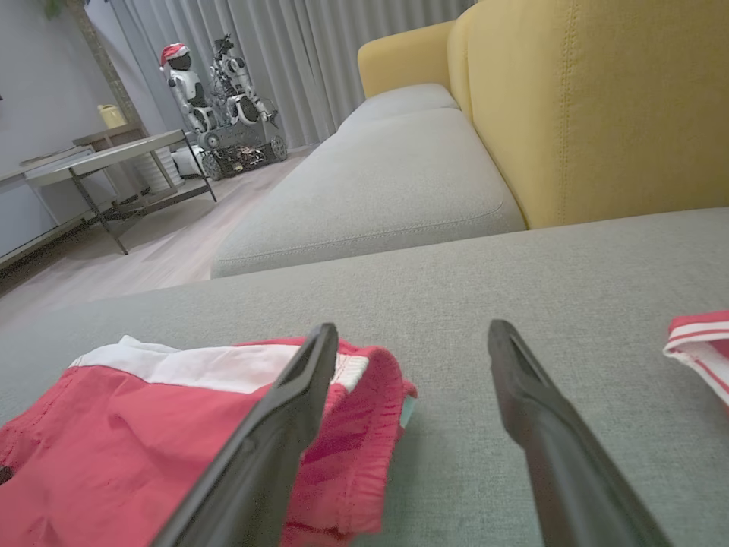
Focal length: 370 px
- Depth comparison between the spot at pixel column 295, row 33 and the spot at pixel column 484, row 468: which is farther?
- The spot at pixel column 295, row 33 is further.
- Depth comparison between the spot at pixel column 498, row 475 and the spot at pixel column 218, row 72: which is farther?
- The spot at pixel column 218, row 72 is further.
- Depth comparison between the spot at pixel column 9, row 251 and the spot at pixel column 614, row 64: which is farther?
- The spot at pixel column 9, row 251 is further.
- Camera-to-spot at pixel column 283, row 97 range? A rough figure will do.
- Roughly 3.6 m.
